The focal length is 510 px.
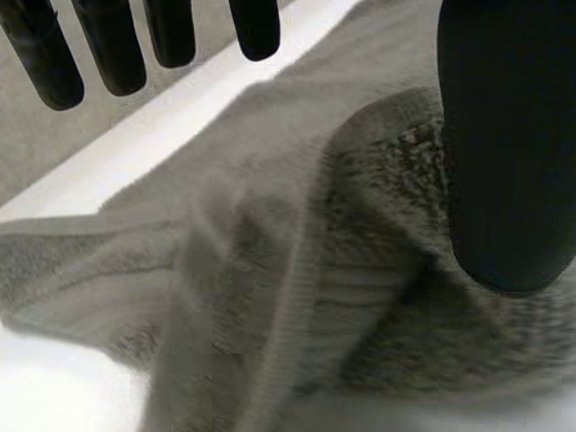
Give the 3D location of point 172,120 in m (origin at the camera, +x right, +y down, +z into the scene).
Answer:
(-0.134, -0.111, 0.573)

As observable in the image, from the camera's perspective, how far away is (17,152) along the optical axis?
2.074 ft

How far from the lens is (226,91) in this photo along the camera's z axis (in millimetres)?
563

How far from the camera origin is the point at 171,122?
56.6cm

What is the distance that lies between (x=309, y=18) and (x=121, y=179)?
0.341 metres

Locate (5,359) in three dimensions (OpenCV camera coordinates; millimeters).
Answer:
(-169, 86, 294)

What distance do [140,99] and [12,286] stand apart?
1.449 ft

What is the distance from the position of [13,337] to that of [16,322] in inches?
0.53

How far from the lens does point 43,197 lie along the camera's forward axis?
0.576 metres

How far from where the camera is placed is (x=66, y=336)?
28.1 centimetres

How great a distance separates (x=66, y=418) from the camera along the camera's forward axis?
229 mm

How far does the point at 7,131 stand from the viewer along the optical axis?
24.41 inches

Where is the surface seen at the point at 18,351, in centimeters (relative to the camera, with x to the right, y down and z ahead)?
(-16.1, 8.1, 29.3)

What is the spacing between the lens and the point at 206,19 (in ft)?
2.381

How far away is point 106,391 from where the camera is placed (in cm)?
23.0
